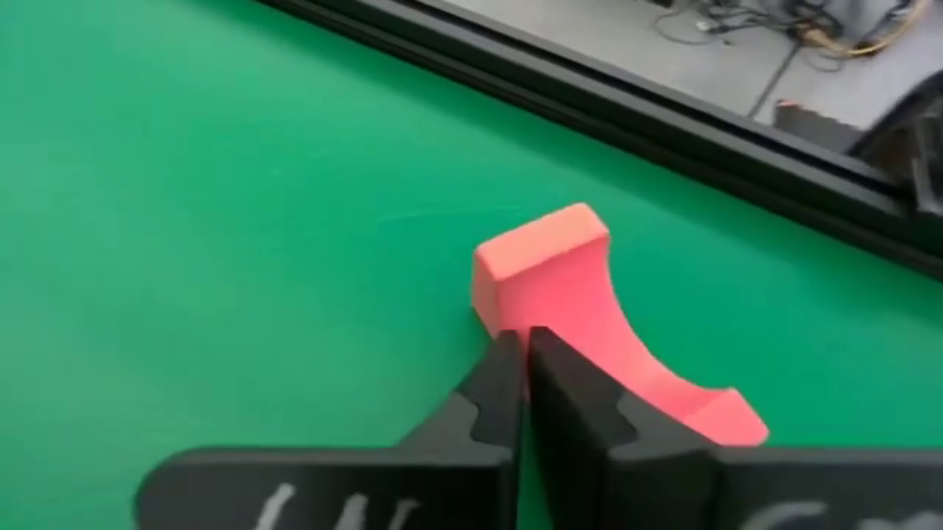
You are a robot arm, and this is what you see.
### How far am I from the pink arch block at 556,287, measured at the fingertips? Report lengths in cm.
1.7 cm

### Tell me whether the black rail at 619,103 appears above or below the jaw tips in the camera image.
above

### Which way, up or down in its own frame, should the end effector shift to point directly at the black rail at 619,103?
up

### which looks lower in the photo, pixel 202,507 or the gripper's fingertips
pixel 202,507

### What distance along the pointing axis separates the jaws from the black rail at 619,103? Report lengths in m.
0.064 m

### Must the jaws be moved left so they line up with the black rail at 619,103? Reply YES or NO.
NO

